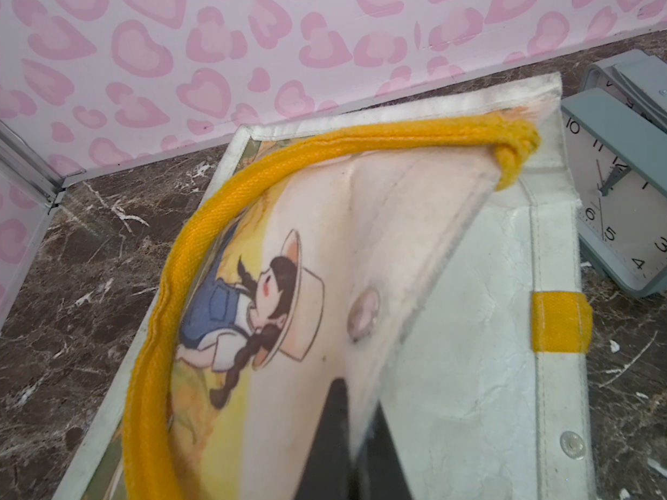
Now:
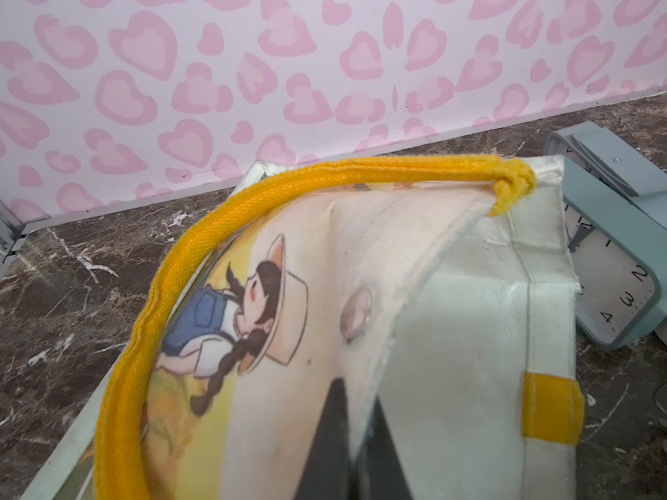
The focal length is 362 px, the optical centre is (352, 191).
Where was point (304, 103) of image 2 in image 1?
[321, 46]
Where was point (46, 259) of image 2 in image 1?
[84, 210]
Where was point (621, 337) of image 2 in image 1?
[653, 284]
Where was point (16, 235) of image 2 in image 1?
[57, 188]
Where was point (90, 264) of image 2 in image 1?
[124, 214]
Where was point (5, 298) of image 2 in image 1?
[52, 246]
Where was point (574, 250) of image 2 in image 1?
[606, 191]
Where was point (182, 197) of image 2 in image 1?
[205, 149]
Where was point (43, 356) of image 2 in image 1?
[88, 298]
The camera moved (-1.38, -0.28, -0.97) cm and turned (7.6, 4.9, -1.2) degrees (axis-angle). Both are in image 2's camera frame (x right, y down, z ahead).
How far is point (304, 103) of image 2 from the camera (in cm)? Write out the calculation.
In image 1: (321, 46)
Lens distortion: small, but non-square pixels can throw off triangulation
Estimated depth ~ 51.2 cm
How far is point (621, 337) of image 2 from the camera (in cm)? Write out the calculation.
In image 1: (653, 284)
Lens distortion: small, but non-square pixels can throw off triangulation
Estimated depth ~ 28.6 cm
